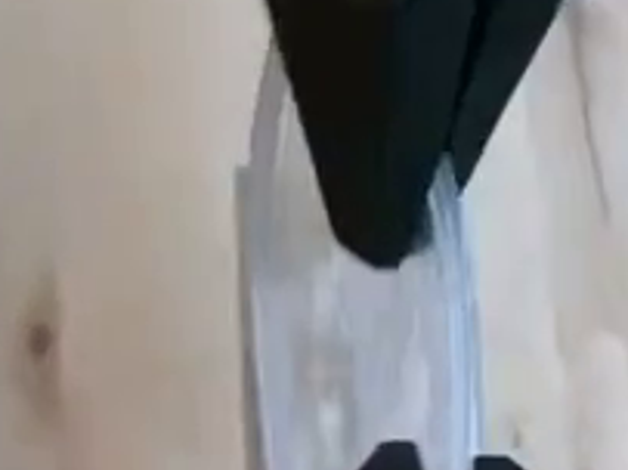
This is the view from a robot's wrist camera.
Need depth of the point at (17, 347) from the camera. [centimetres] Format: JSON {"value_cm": 19.7}
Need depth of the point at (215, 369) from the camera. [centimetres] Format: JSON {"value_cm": 22.7}
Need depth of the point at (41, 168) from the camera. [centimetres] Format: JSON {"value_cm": 21.5}
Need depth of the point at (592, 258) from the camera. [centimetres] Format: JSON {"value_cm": 36.2}
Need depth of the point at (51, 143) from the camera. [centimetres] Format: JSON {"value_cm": 21.8}
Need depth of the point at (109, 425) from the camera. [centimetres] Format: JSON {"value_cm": 20.4}
